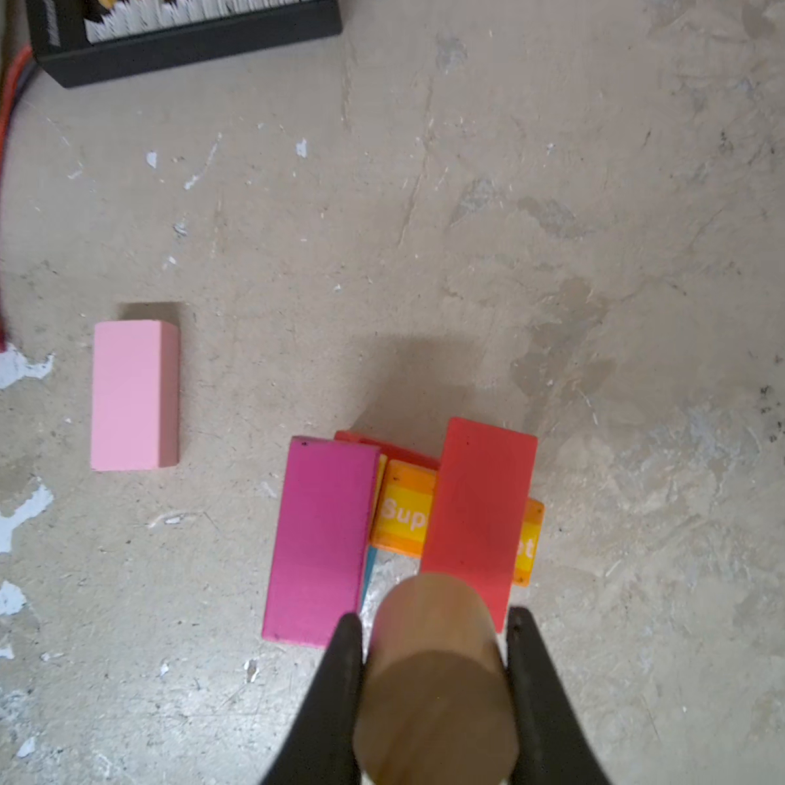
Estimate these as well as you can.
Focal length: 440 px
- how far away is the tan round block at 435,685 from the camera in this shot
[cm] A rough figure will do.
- 7 centimetres
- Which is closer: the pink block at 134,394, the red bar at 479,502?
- the red bar
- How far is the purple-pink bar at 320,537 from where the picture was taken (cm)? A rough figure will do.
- 14 centimetres
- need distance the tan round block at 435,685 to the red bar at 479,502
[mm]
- 71 millimetres
